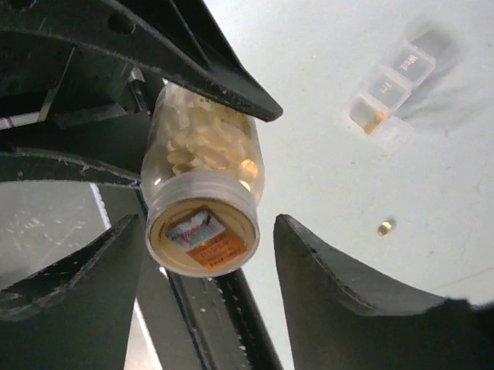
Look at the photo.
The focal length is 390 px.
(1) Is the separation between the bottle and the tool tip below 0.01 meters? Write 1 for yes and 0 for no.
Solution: 0
